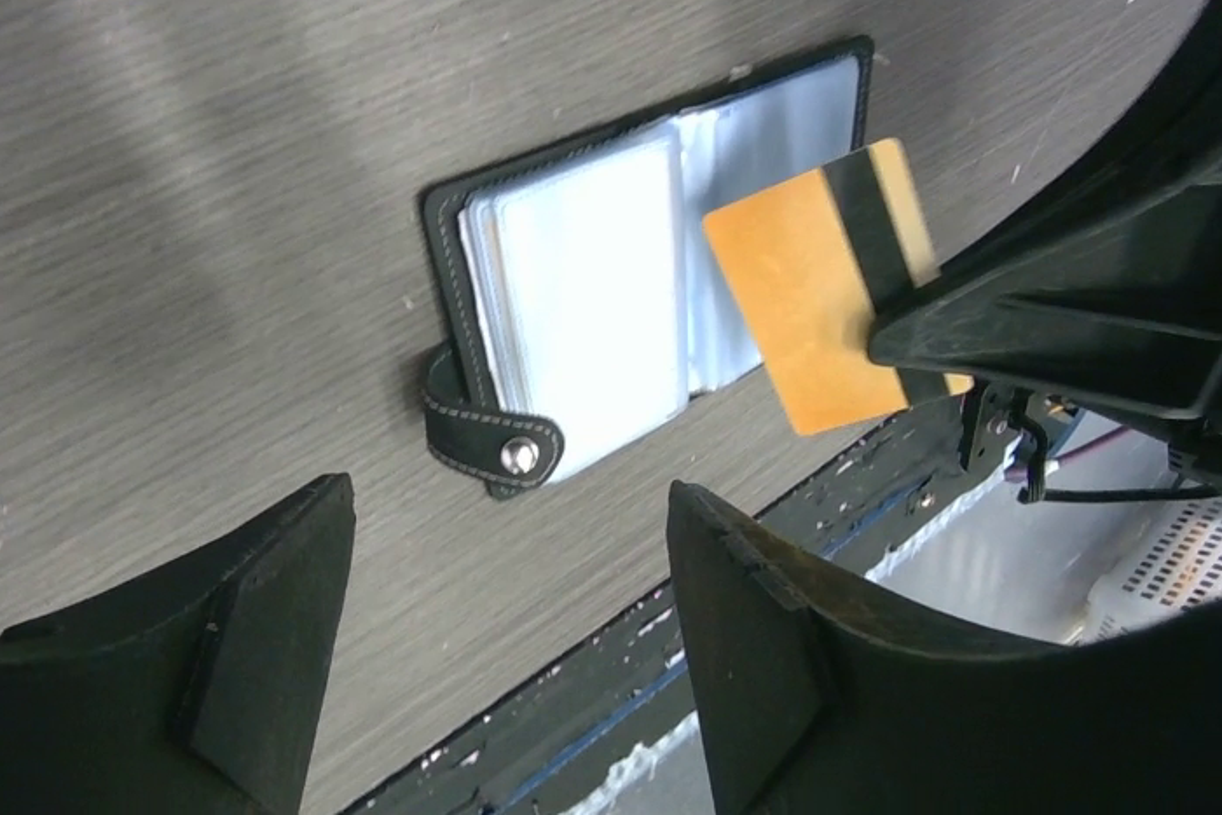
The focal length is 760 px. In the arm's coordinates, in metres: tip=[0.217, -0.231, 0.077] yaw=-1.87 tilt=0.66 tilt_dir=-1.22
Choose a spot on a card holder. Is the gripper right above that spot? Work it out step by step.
Card holder: pixel (594, 316)
Spot straight below the gripper: (376, 368)
Gap right in the image ≈ 0.062 m
Gap up in the image ≈ 0.006 m
Image right, in the arm's axes = (cos(yaw), sin(yaw)) = (cos(-1.87), sin(-1.87)) = (-0.295, -0.956)
Image up, in the arm's axes = (-sin(yaw), cos(yaw)) = (0.956, -0.295)
Move = gap right × image right + gap up × image up = 0.062 × (-0.295, -0.956) + 0.006 × (0.956, -0.295) = (-0.013, -0.061) m
Goal = tip + move = (0.217, -0.231) + (-0.013, -0.061) = (0.204, -0.292) m
Length of the move = √((-0.013)² + (-0.061)²) = 0.062 m
Lined up (within 0.02 m)? 0.062 ≥ 0.02, so no
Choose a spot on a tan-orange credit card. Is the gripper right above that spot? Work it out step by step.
Tan-orange credit card: pixel (821, 243)
Spot straight below the gripper: (376, 368)
Gap right in the image ≈ 0.115 m
Gap up in the image ≈ 0.028 m
Image right, in the arm's axes = (cos(yaw), sin(yaw)) = (cos(-1.87), sin(-1.87)) = (-0.295, -0.956)
Image up, in the arm's axes = (-sin(yaw), cos(yaw)) = (0.956, -0.295)
Move = gap right × image right + gap up × image up = 0.115 × (-0.295, -0.956) + 0.028 × (0.956, -0.295) = (-0.007, -0.118) m
Goal = tip + move = (0.217, -0.231) + (-0.007, -0.118) = (0.210, -0.349) m
Length of the move = √((-0.007)² + (-0.118)²) = 0.118 m
Lined up (within 0.02 m)? 0.118 ≥ 0.02, so no
